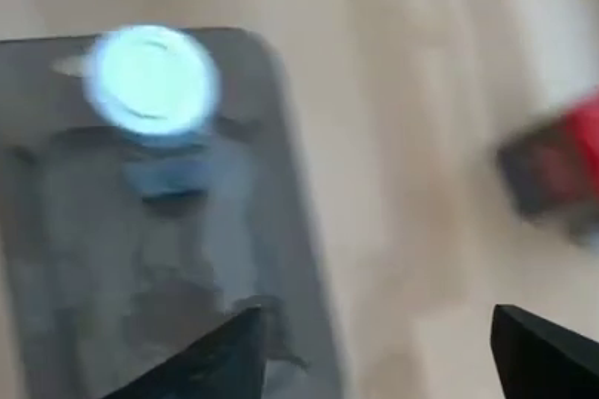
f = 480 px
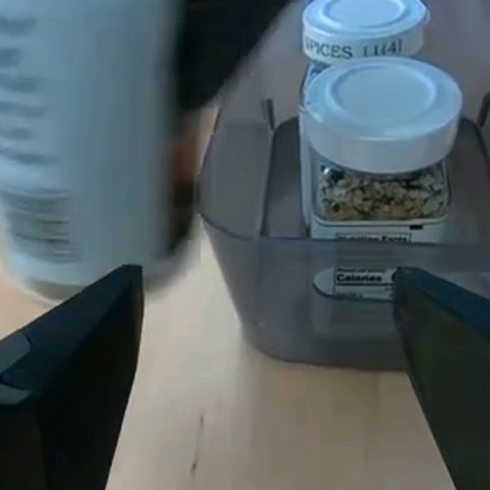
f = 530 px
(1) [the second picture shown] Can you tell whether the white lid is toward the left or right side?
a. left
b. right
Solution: b. right
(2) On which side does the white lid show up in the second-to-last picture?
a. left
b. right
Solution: a. left
